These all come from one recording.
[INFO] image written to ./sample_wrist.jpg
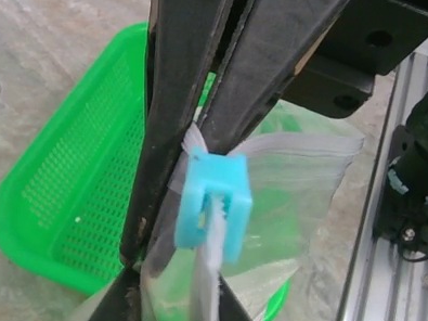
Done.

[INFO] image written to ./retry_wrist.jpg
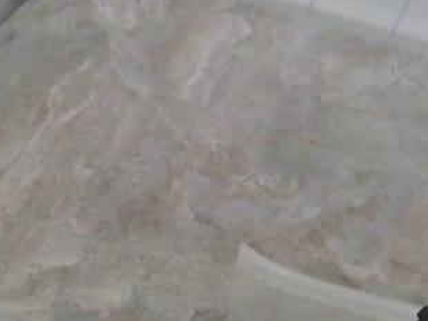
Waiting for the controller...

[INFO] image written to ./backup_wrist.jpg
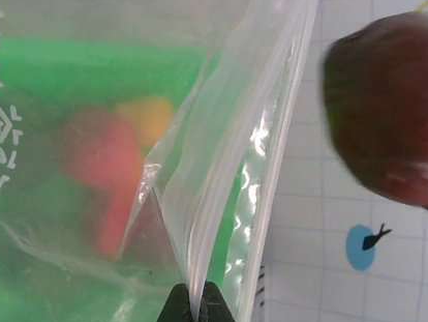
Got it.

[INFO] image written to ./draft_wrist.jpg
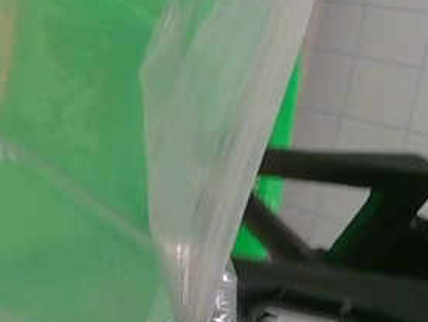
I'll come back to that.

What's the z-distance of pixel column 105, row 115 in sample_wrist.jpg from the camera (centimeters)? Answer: Roughly 51.5 cm
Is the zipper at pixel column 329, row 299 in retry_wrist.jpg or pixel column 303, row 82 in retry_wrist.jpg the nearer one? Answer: The zipper at pixel column 329, row 299 in retry_wrist.jpg
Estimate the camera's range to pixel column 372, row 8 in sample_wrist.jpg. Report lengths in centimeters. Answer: Roughly 11.4 cm
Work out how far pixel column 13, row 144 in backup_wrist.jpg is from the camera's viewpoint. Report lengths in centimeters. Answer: Roughly 31.7 cm
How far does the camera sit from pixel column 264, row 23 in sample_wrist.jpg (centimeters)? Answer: Roughly 8.4 cm
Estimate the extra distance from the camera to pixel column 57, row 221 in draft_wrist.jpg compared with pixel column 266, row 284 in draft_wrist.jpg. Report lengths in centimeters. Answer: Roughly 20.7 cm
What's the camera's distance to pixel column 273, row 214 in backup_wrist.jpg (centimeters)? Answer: Roughly 80.3 cm
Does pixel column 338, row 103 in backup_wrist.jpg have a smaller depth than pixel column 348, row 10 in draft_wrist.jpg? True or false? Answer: True
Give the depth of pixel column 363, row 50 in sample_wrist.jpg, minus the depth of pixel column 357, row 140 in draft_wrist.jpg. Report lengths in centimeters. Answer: -66.1 cm
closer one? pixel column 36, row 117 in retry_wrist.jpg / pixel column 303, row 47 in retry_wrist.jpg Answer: Pixel column 36, row 117 in retry_wrist.jpg
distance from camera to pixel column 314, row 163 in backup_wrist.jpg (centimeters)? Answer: Roughly 75.8 cm
